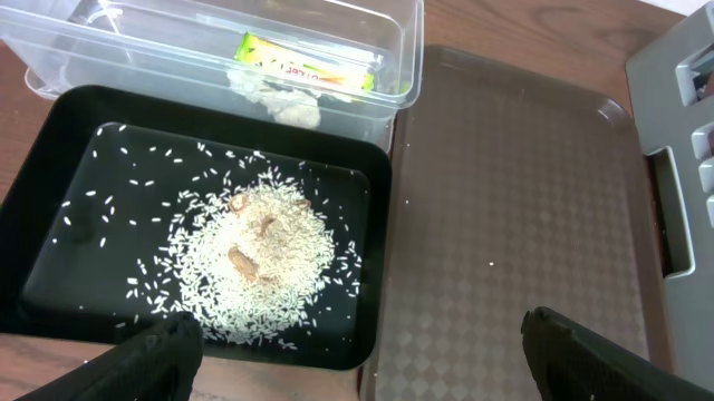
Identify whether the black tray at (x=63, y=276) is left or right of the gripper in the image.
Left.

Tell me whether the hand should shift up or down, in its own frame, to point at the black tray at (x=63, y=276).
Down.

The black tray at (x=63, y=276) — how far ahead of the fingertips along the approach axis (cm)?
Approx. 14.5 centimeters.

